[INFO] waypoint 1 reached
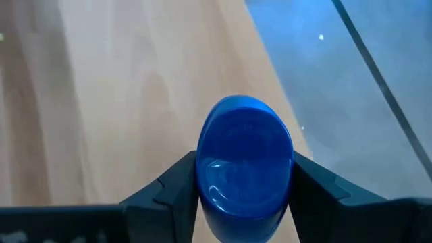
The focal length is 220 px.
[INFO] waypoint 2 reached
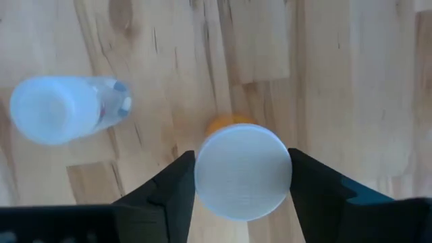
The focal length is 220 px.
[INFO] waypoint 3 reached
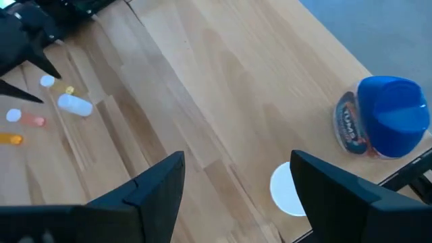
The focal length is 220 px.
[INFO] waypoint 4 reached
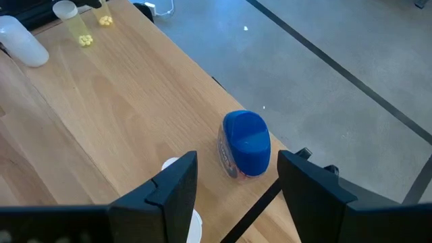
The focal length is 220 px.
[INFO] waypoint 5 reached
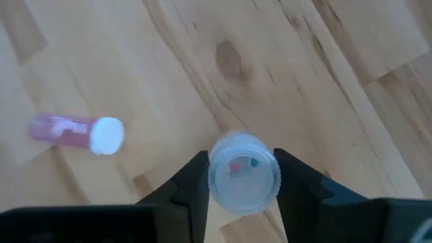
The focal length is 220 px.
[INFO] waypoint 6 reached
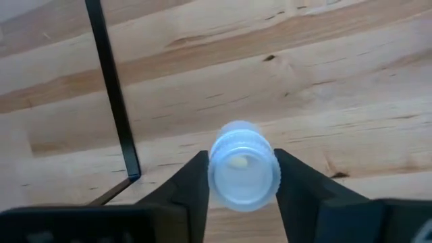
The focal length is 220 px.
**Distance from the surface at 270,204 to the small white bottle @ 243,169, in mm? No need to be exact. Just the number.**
88

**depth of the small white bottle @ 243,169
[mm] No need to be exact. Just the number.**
84

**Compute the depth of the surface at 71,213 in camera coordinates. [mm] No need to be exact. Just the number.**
35

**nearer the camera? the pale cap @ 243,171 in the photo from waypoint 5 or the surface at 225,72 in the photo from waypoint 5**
pale cap @ 243,171 in the photo from waypoint 5

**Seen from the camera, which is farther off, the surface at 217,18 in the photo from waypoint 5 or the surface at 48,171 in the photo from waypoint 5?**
surface at 48,171 in the photo from waypoint 5

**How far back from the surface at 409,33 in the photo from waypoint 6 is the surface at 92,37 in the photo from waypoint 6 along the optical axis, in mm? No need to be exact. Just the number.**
39

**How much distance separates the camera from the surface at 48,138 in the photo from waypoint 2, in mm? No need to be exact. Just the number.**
97

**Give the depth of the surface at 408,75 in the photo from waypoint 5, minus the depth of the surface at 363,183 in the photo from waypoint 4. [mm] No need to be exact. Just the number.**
-1217

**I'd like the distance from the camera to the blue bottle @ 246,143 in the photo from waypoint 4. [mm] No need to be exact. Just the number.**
203

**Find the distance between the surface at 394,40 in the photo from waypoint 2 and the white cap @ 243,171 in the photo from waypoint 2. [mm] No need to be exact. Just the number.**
153

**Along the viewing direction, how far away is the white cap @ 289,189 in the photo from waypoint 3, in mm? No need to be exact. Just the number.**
186

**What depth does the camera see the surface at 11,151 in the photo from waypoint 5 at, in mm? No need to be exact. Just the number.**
188

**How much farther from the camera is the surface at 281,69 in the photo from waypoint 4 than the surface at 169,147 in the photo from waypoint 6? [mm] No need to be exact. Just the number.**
1486

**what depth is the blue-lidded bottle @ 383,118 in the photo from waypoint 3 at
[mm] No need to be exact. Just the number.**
165

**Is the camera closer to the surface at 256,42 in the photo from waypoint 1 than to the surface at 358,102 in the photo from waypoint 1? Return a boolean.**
True

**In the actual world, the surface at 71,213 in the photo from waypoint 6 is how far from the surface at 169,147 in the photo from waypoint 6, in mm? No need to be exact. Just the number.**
133

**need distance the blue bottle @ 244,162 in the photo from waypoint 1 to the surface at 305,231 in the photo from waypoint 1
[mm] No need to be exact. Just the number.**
32

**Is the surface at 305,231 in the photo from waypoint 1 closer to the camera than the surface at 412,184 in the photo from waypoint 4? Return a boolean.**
True

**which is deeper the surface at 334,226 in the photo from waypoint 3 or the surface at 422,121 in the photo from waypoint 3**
surface at 422,121 in the photo from waypoint 3

